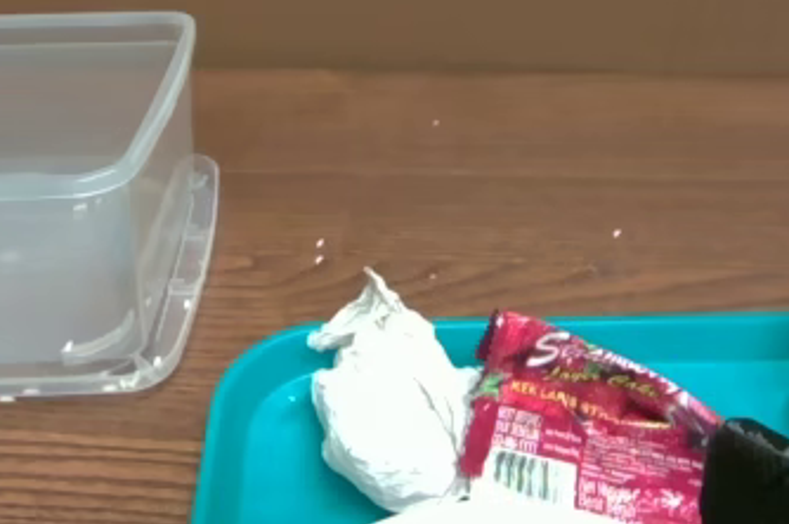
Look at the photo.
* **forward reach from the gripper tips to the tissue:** 14.0 cm.
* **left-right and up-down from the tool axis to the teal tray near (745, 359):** Right 17.4 cm, down 14.2 cm.
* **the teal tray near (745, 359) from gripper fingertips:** 29.4 cm.
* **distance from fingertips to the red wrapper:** 19.7 cm.
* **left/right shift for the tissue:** Right 1.9 cm.
